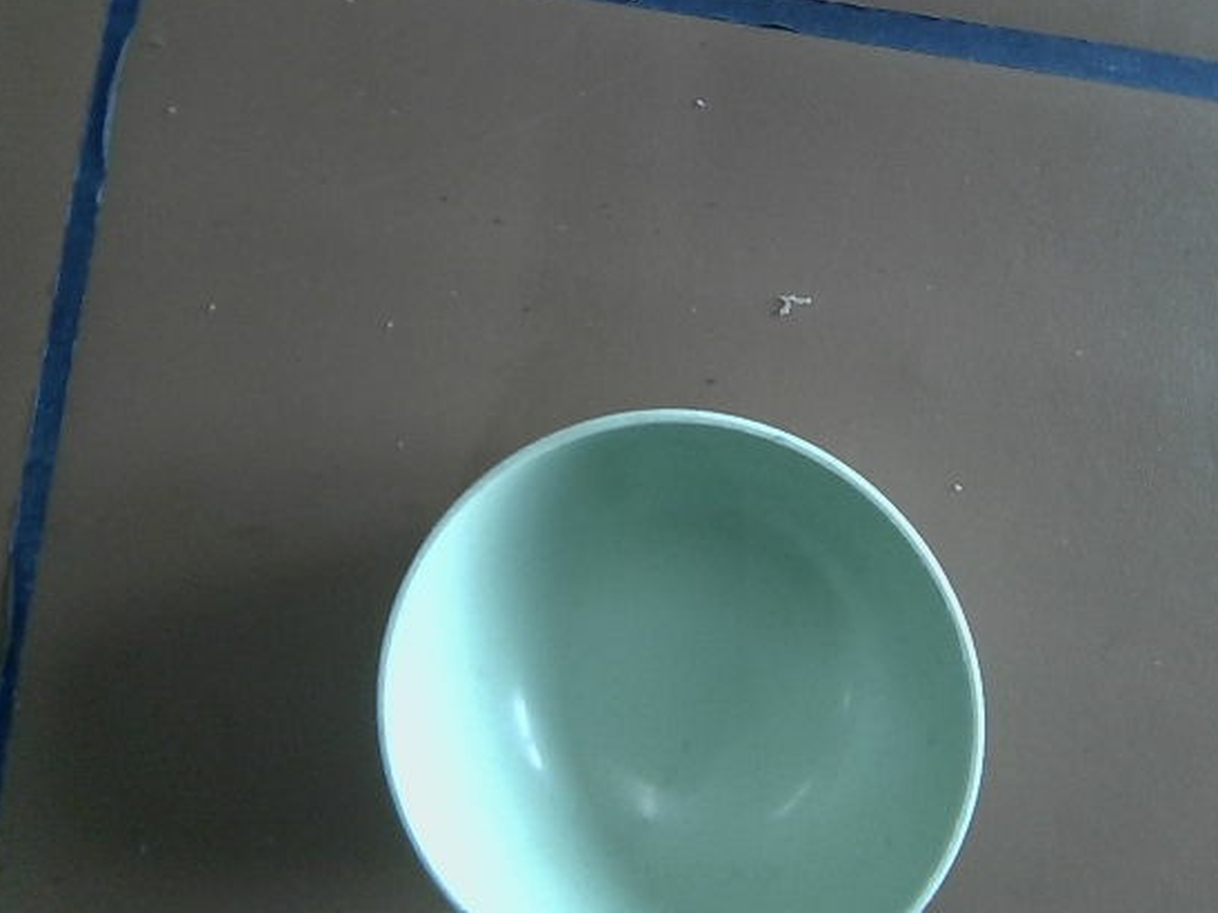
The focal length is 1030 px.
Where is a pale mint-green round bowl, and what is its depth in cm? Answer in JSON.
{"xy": [683, 689], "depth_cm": 27.2}
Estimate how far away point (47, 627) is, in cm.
30.3
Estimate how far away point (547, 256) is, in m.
0.29
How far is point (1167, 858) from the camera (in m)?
0.27
